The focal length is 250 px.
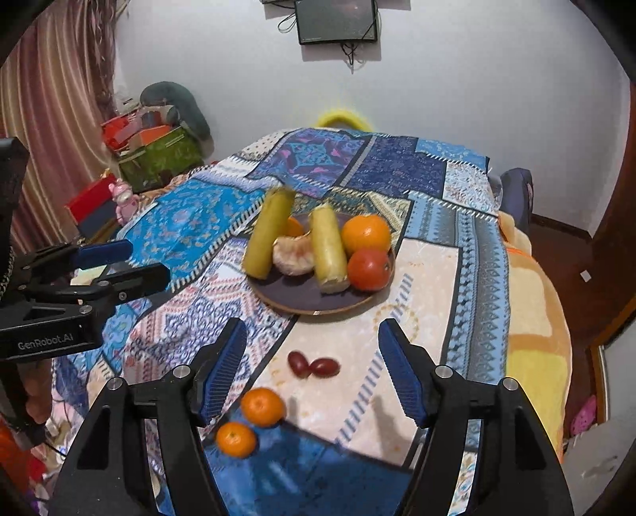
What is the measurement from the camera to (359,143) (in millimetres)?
573

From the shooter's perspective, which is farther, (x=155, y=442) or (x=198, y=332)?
(x=198, y=332)

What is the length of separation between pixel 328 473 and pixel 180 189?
0.557 m

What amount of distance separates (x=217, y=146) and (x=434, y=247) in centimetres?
162.6

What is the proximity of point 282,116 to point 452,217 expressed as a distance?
1.242 meters

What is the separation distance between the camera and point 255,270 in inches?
10.86

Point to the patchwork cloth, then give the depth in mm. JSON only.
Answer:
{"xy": [198, 214], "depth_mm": 397}

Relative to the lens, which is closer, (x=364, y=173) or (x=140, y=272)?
(x=140, y=272)

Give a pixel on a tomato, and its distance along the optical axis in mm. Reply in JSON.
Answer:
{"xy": [369, 270], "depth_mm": 248}

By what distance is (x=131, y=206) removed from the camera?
0.791m

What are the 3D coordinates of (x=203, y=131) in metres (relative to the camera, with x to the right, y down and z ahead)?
(-0.708, -0.865, 1.332)

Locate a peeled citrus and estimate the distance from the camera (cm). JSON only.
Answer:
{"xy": [291, 255], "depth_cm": 28.2}

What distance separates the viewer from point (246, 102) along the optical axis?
1.218m

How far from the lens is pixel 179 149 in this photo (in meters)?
1.303

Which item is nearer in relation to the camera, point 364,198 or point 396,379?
point 396,379

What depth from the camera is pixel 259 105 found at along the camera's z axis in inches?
48.25

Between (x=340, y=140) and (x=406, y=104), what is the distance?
2.606 ft

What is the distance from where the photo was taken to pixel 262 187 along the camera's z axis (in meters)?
0.442

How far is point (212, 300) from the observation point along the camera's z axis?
0.293 metres

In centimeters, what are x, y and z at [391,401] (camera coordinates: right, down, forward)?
(7.6, 13.2, 19.8)
